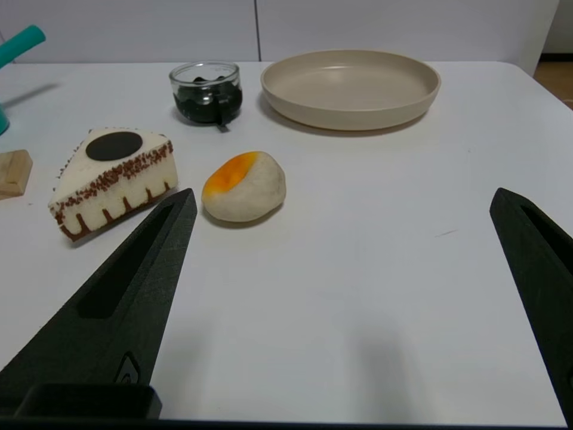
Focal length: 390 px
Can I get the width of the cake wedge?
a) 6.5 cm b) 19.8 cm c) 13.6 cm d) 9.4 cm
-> d
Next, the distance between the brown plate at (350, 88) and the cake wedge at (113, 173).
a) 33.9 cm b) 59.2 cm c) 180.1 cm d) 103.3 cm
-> a
